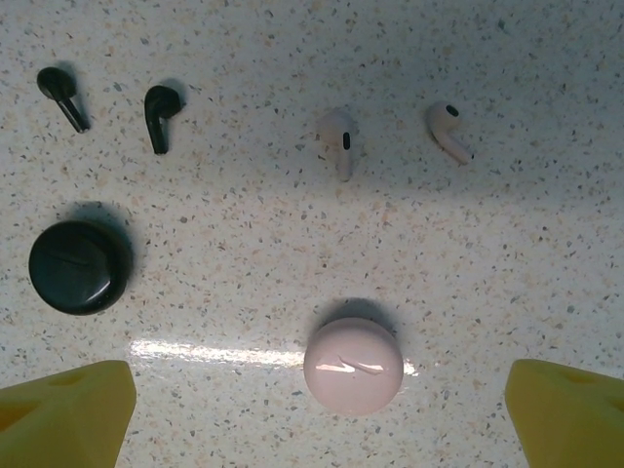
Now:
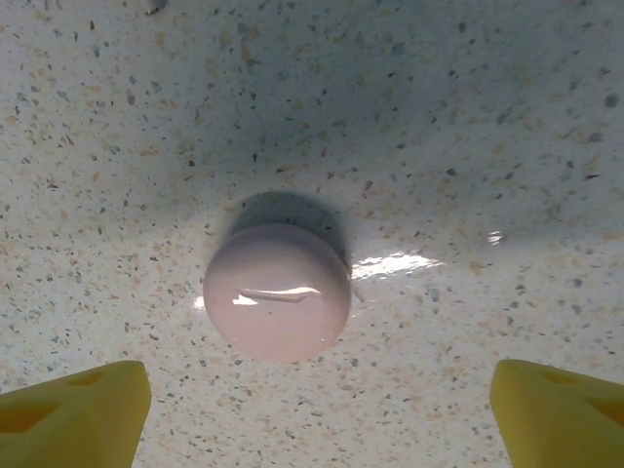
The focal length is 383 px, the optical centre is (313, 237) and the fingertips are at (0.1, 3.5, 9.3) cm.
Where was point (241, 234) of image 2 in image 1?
[344, 320]
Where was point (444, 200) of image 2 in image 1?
[469, 336]
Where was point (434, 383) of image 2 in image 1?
[427, 459]
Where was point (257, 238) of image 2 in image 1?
[359, 327]
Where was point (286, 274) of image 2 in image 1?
[373, 355]
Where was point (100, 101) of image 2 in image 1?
[284, 210]
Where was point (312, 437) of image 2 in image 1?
out of view
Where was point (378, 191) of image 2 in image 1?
[433, 319]
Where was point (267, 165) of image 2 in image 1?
[372, 282]
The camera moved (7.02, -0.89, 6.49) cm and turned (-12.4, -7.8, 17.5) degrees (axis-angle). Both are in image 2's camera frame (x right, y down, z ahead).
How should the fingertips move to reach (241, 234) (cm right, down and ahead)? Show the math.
In image 1: (344, 320)
Lens distortion: small
Without the rotation = (344, 320) rotated by (12.4, 7.8, -17.5) degrees = (407, 217)
Parallax in x = 407 − 241 = 166 px
Pixels from centre = 407 − 313 = 94 px
Depth = (focal length × move right − pixels from centre × move ahead) / parallax = (383 × 7.02 − 94 × 6.49) / 166 = (2688.66 − 610.06) / 166 = 2078.6 / 166 = 12.5 cm
Right of the camera = (x − centre x) × depth / focal length = (241 − 313) × 12.5 / 383 = -2.3 cm
Down from the camera = (y − centre y) × depth / focal length = (234 − 237) × 12.5 / 383 = -0.1 cm
Offset = (right, down, depth) − fingertips = (-2.3, -0.1, 12.5) − (0.1, 3.5, 9.3) = (-2.4, -3.6, 3.2) cm
Between the fingers? no
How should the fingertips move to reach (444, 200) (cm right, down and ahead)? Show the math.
In image 1: (469, 336)
Lens distortion: small
Without the rotation = (469, 336) rotated by (12.4, 7.8, -17.5) degrees = (541, 194)
Parallax in x = 541 − 444 = 97 px
Pixels from centre = 541 − 313 = 228 px
Depth = (focal length × move right − pixels from centre × move ahead) / parallax = (383 × 7.02 − 228 × 6.49) / 97 = (2688.66 − 1479.72) / 97 = 1208.94 / 97 = 12.5 cm
Right of the camera = (x − centre x) × depth / focal length = (444 − 313) × 12.5 / 383 = 4.3 cm
Down from the camera = (y − centre y) × depth / focal length = (200 − 237) × 12.5 / 383 = -1.2 cm
Offset = (right, down, depth) − fingertips = (4.3, -1.2, 12.5) − (0.1, 3.5, 9.3) = (4.2, -4.7, 3.2) cm
Between the fingers? no
